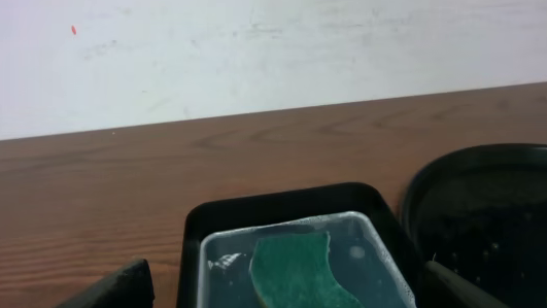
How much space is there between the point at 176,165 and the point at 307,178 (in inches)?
7.20

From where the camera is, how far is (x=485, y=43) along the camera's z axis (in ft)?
2.00

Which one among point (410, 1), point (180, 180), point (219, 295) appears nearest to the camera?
point (219, 295)

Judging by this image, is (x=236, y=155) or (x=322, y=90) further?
(x=322, y=90)

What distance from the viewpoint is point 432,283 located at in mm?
85

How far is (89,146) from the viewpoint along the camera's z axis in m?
0.53

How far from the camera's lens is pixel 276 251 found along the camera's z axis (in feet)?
0.92

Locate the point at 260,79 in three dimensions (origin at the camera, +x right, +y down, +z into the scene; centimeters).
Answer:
(-2.2, -12.6, 57.5)

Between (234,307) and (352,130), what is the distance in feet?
1.14

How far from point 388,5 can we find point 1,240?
24.17 inches

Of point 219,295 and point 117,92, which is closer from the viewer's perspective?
point 219,295

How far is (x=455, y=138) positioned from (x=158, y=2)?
48.3cm

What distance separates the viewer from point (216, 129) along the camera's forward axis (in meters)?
0.56

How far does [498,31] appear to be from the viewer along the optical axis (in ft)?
1.98

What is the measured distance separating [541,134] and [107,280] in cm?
60.0

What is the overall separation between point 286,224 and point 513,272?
0.20 m

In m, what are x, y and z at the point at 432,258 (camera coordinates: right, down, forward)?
(0.142, 0.093, 0.292)

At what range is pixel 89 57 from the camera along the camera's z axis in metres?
0.52

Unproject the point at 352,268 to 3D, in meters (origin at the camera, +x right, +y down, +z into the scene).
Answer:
(0.069, 0.100, 0.288)

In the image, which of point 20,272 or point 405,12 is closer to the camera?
point 20,272

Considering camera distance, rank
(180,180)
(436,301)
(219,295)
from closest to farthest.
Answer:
(436,301) < (219,295) < (180,180)

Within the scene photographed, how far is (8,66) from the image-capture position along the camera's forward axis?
0.52 metres

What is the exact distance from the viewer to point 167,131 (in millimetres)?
564
